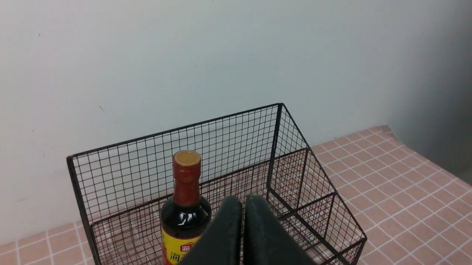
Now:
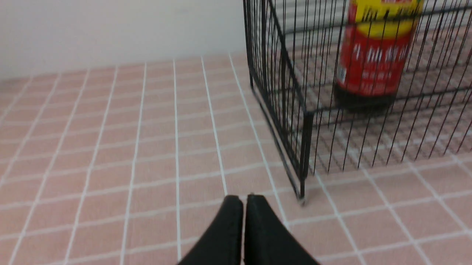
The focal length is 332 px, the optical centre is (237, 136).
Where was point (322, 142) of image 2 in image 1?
out of view
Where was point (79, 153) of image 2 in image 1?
out of view
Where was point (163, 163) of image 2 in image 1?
out of view
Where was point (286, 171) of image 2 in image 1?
out of view
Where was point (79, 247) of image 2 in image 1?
out of view
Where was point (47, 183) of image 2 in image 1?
out of view
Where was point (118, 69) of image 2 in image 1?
out of view
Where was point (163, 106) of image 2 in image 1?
out of view
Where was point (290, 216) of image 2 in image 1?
out of view
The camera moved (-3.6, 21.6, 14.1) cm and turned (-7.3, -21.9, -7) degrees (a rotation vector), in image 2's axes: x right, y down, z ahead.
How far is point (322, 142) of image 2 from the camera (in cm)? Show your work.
Same point in image 1: out of view, so can't triangulate
Depth ≈ 37.6 cm
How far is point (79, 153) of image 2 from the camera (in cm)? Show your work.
Same point in image 1: out of view, so can't triangulate
Depth ≈ 38.9 cm
